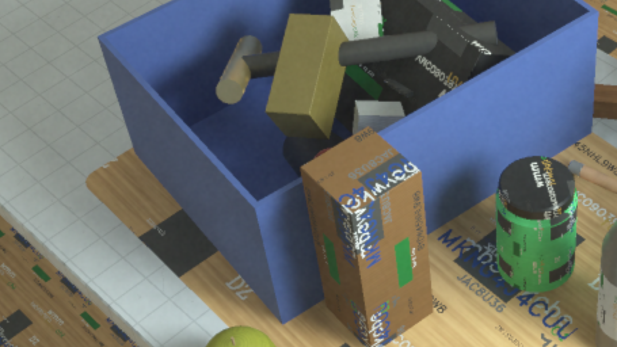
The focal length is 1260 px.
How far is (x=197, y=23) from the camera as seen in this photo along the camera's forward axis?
1.34 metres

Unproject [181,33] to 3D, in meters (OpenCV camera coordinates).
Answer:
(-0.133, -0.147, 1.332)

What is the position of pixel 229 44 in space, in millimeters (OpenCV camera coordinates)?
(-85, -141, 1380)

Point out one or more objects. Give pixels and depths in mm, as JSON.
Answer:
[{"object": "block", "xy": [307, 76], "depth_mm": 1225}, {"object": "box", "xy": [369, 237], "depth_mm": 1070}]

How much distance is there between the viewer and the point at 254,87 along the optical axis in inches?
56.69

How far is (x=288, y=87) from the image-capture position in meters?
1.23

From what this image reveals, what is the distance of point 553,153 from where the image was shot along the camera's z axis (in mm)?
1320

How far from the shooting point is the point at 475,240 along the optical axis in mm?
1259

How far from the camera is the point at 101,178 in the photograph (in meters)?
1.39

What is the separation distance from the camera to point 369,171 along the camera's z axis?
1067mm

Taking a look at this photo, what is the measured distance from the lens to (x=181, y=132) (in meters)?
1.18
